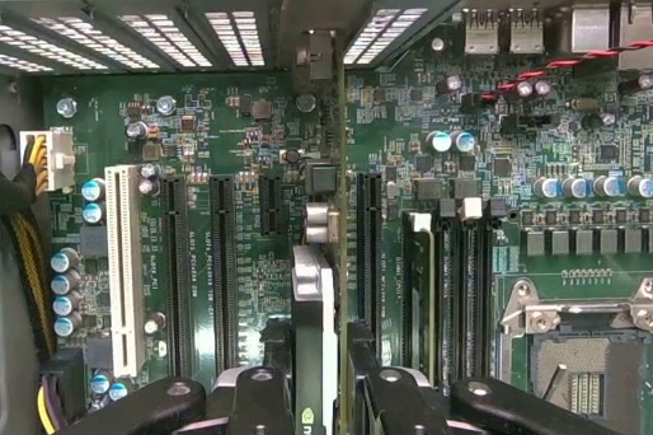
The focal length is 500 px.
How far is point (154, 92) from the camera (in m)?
0.210
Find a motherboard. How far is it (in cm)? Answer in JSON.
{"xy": [516, 221], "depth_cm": 21.4}
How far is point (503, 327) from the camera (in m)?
0.214
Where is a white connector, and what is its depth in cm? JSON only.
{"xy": [121, 177], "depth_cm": 19.8}
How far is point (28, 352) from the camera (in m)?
0.206
